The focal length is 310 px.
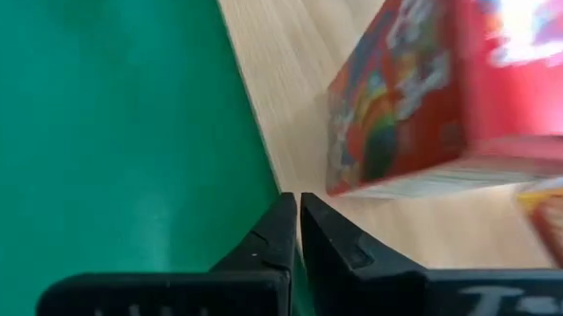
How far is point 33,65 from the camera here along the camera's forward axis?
0.724 ft

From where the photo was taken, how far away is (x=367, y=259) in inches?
2.47

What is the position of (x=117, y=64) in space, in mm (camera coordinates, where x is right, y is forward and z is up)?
(-124, 229, 71)

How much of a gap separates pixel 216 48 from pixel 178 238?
0.15 metres

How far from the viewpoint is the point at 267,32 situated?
20.2cm

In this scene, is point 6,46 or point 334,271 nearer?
point 334,271

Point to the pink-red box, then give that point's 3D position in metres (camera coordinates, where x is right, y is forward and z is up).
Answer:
(409, 101), at (0.042, 0.101, 0.019)

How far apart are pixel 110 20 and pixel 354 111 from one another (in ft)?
0.68

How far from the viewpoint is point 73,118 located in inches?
8.54

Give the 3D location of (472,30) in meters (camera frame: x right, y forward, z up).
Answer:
(0.047, 0.076, 0.031)

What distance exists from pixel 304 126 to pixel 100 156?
14.5 cm

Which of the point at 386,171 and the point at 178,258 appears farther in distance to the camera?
the point at 178,258

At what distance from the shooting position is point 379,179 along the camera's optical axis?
120 mm

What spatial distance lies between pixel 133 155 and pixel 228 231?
0.09m

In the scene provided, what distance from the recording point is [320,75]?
0.660ft

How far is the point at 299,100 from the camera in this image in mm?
196

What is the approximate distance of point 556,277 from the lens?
0.117ft
